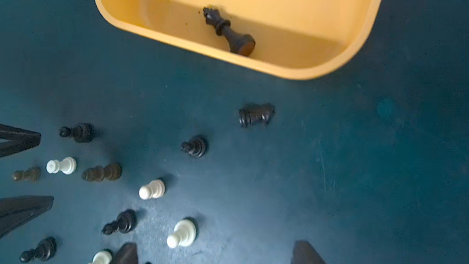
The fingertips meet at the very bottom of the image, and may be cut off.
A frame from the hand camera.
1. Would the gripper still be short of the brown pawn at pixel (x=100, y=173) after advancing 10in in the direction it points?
No
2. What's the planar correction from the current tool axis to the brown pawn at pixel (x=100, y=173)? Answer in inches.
Left by 4.2in / down by 4.2in
